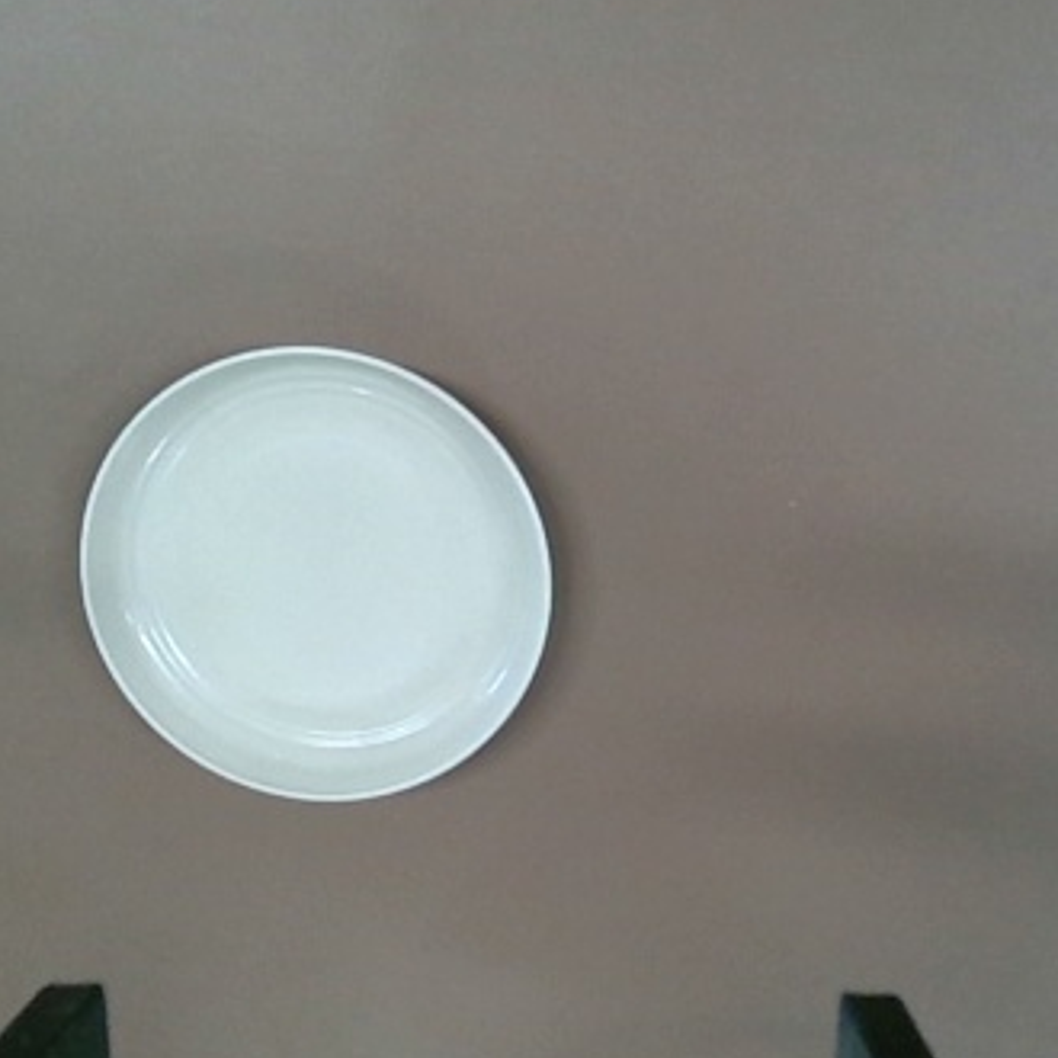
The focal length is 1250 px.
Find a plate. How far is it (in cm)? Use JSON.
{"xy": [312, 540], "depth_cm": 53.5}
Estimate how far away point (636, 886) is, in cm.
58.0
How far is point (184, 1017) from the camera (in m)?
0.61
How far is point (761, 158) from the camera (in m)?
0.49
